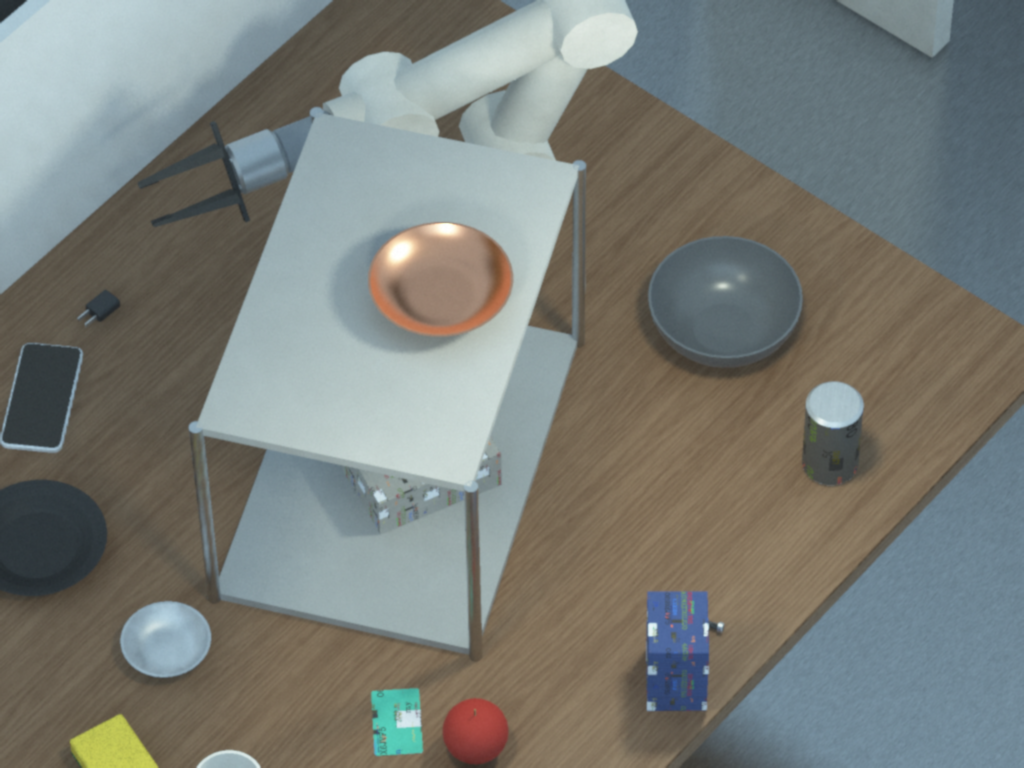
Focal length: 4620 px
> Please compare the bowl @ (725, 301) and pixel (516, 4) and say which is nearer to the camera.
The bowl @ (725, 301).
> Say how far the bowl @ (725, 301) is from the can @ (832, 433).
31 centimeters.
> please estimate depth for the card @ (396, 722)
518 centimeters.
